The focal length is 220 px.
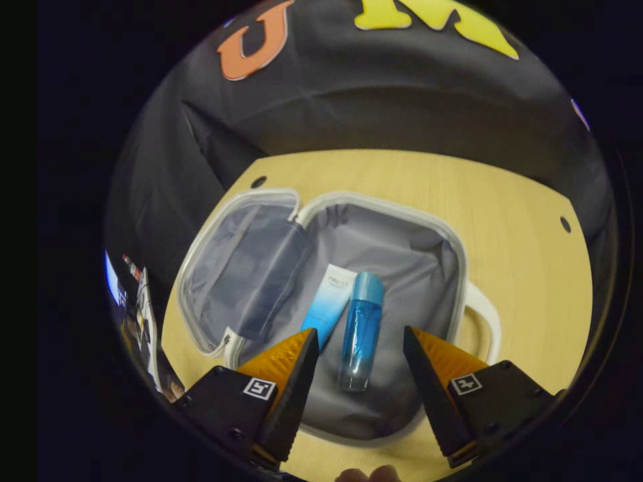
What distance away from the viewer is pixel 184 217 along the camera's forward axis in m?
0.706

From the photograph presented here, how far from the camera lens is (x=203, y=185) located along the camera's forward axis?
2.023ft

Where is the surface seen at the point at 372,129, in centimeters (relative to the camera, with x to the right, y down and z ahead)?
(11.7, -32.8, 48.8)

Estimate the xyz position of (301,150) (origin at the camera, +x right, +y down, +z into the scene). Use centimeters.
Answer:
(-6.0, -27.6, 55.0)

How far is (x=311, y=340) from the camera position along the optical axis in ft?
0.416

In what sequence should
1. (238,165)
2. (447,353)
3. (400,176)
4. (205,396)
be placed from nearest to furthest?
(205,396), (447,353), (400,176), (238,165)

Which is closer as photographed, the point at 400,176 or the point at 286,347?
the point at 286,347

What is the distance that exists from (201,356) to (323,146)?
591 millimetres

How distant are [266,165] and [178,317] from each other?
48.3 centimetres

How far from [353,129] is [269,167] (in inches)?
9.81

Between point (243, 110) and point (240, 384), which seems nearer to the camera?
point (240, 384)

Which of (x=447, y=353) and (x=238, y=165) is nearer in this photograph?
(x=447, y=353)

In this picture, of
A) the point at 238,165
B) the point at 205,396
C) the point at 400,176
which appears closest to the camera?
the point at 205,396

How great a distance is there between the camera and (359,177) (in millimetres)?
443

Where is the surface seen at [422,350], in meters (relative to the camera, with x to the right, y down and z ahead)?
(0.053, 0.066, 0.096)

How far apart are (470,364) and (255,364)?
4.33 inches

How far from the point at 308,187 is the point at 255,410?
0.471 meters

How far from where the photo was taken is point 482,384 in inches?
1.93

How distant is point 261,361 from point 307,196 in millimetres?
402

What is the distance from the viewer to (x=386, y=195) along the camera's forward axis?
375 millimetres

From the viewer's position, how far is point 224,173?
58.9 centimetres

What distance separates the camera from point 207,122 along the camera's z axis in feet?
1.483

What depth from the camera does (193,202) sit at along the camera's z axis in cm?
66.3
